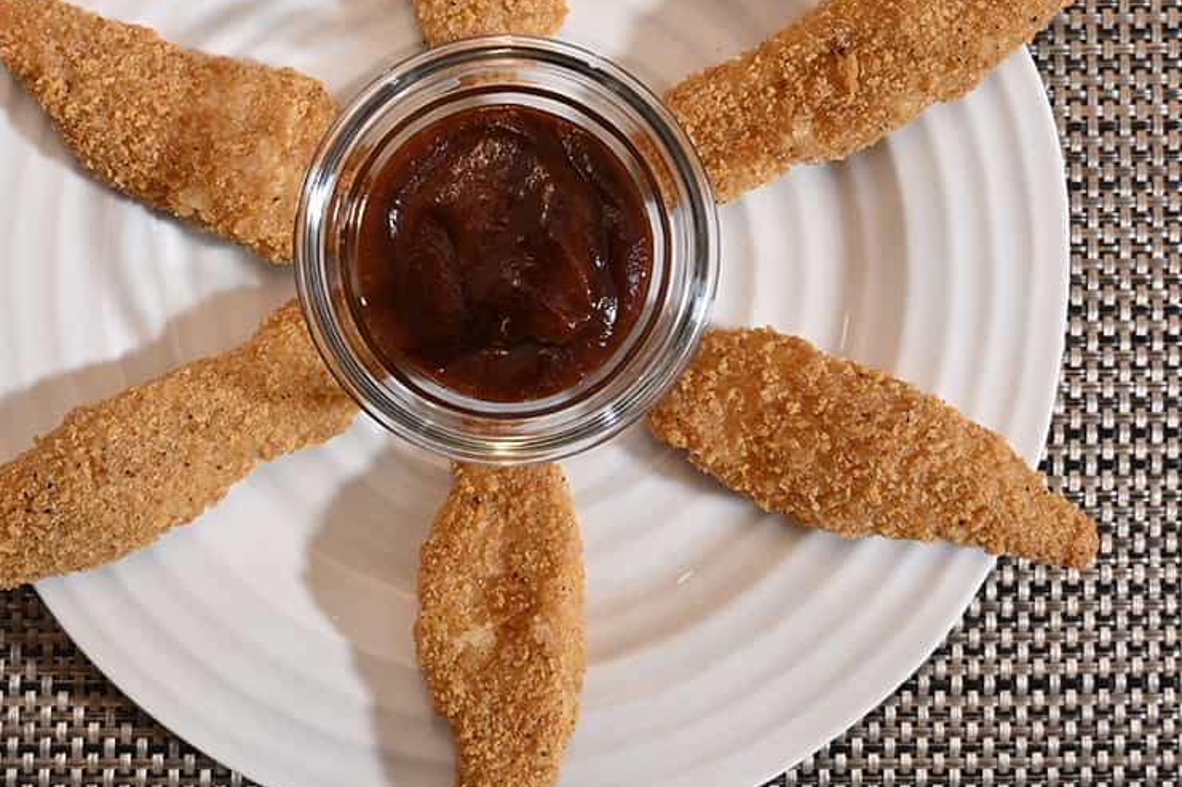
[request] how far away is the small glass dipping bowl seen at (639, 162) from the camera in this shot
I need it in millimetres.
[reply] 417mm
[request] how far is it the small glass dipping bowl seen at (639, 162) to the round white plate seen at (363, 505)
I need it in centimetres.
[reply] 11.2cm
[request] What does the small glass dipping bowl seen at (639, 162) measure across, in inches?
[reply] 3.7in
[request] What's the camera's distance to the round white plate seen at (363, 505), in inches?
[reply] 17.9in
